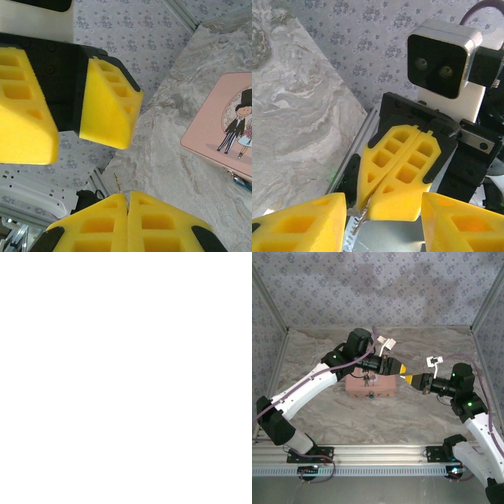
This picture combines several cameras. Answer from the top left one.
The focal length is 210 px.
For the fingers to line up with the cartoon couple at [239, 125], the hand should shift 18cm right.
The axial distance from the jaws to the cartoon couple at [239, 125] is 23cm.
